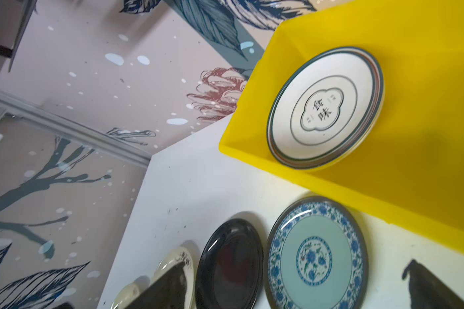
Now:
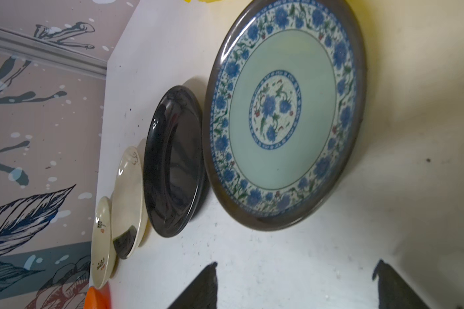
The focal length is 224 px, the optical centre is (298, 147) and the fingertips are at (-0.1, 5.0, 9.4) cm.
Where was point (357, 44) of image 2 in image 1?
[364, 250]
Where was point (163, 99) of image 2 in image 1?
[227, 224]
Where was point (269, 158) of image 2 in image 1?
[309, 291]
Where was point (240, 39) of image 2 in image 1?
[295, 211]
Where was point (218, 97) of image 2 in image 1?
[275, 239]
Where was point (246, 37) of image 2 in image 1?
[300, 211]
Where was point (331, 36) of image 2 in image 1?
[350, 234]
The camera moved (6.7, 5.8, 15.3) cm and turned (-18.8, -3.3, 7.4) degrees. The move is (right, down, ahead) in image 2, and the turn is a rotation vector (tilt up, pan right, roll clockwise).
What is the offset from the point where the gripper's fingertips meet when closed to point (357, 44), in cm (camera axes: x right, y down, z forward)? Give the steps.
Same point in image 1: (364, 250)
Lens distortion: small, but non-square pixels can throw off triangulation
Estimated depth: about 10.6 cm
Right of the camera: about 2.8 cm
Down from the camera: about -4.6 cm
Offset = (right, down, depth) - fingertips = (2.8, -4.6, 10.6) - (-0.1, 5.0, 9.4) = (2.9, -9.6, 1.2) cm
If I closed now, would that point be between the fingertips? no
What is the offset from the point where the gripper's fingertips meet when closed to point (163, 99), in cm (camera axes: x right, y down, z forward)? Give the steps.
Same point in image 1: (227, 224)
Lens distortion: small
With the camera's turn undone = (227, 224) rotated by (18.8, 3.3, -7.4) degrees = (250, 154)
Disparity in x = 250 - 163 = 87 px
Pixels from centre = 250 - 298 = -48 px
Depth = (focal length * move right - pixels from centre * move ahead) / disparity = (224 * 6.7 - (-48) * 15.3) / 87 = (1500.8 - (-734.4)) / 87 = 2235.2 / 87 = 25.7 cm
Right of the camera: about -15.6 cm
Down from the camera: about -5.2 cm
Offset = (right, down, depth) - fingertips = (-15.6, -5.2, 25.7) - (-0.1, 5.0, 9.4) = (-15.5, -10.2, 16.3) cm
If I closed now, would that point be between the fingertips? no
